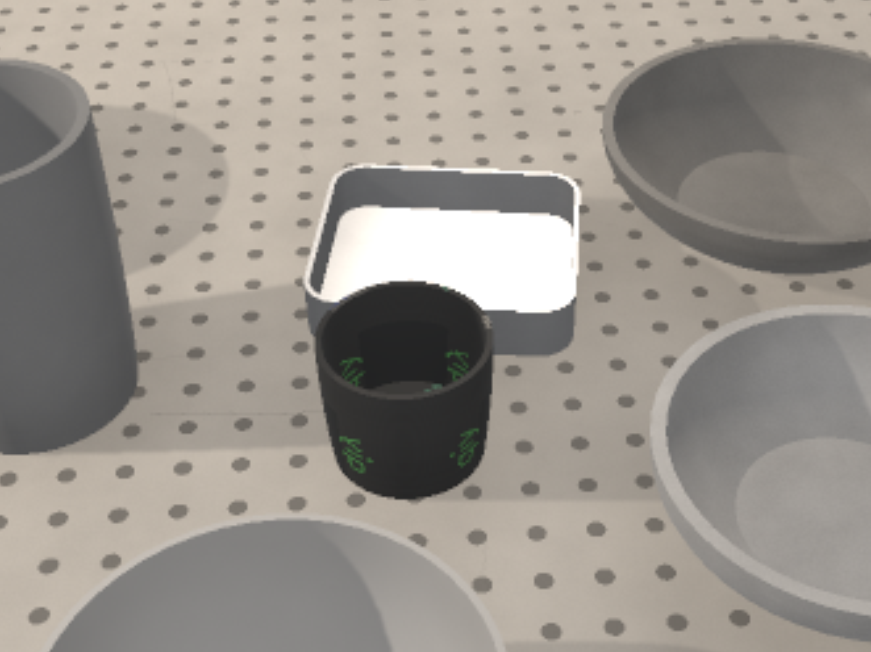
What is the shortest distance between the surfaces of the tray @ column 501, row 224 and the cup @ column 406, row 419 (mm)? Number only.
18

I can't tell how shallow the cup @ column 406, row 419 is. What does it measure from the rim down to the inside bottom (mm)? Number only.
41

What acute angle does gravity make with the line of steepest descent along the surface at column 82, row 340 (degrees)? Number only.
2

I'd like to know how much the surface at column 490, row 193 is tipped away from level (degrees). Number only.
90

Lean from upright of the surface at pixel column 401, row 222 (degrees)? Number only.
89

